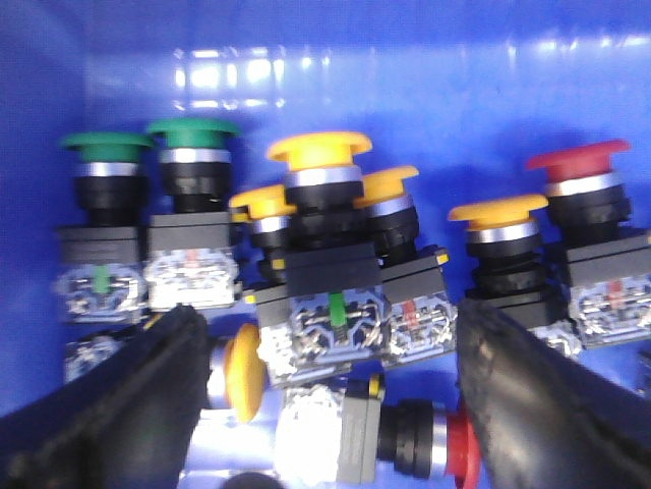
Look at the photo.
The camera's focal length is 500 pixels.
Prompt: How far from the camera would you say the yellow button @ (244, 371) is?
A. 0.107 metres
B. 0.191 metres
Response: B.

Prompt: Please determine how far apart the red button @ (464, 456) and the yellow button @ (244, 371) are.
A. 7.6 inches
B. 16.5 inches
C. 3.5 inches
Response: C.

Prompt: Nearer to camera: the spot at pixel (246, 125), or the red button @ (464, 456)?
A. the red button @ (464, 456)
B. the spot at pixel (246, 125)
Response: A.

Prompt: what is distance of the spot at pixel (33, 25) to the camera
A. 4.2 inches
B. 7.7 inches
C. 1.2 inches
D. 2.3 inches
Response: B.

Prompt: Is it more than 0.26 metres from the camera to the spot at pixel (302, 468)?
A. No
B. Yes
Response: A.

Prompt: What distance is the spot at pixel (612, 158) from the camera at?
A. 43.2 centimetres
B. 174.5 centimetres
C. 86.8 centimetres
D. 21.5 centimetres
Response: D.

